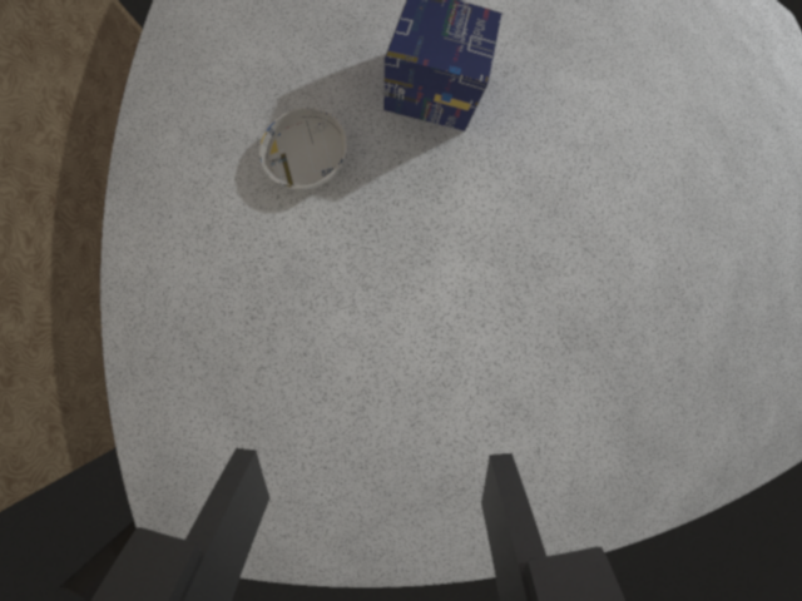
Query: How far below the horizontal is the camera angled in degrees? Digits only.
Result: 87
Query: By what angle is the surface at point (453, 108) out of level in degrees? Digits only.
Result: 90
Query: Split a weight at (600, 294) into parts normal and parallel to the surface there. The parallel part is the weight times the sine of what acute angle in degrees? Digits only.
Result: 0
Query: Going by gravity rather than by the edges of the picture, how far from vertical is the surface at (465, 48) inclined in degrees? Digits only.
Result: 90
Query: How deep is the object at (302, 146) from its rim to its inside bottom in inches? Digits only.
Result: 0.5
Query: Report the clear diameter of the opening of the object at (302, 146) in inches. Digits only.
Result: 2.2
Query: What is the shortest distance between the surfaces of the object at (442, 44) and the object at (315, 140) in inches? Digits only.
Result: 1.3
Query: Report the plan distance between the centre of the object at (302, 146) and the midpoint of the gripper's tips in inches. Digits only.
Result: 6.3
